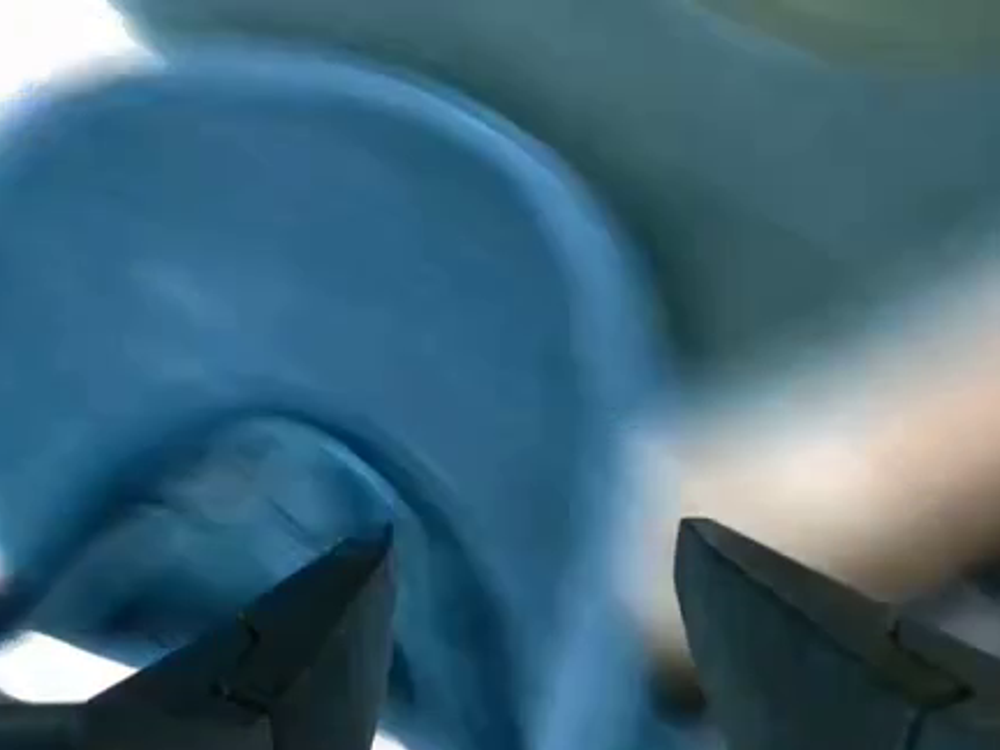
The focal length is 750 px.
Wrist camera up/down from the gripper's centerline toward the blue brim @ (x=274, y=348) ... Up.
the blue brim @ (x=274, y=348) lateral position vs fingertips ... 5cm to the left.
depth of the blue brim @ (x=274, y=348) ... 16cm.
